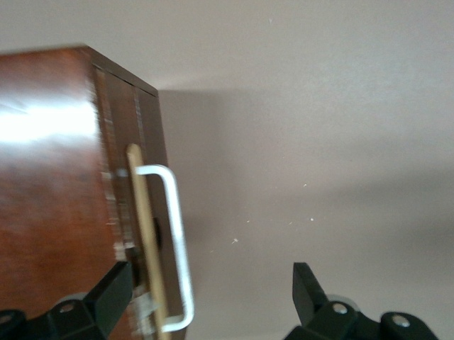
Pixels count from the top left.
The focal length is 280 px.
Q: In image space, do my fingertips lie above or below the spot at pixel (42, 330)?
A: above
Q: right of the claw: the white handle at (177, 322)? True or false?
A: false
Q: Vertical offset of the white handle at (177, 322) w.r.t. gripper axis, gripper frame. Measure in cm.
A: 9.4 down
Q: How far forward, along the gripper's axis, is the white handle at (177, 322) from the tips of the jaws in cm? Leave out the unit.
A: 9.6
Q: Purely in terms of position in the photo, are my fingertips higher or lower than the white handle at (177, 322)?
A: higher
